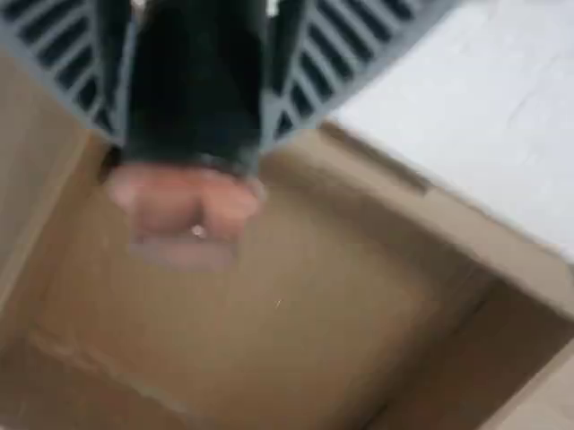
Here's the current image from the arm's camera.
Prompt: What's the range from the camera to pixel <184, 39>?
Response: 8.4 centimetres.

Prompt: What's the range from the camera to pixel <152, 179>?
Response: 7.4 centimetres.

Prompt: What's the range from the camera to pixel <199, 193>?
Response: 7.6 centimetres.

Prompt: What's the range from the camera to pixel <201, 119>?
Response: 7.6 centimetres.

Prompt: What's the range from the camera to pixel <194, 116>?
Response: 7.6 centimetres.

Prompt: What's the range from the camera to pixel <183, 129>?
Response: 7.6 centimetres.

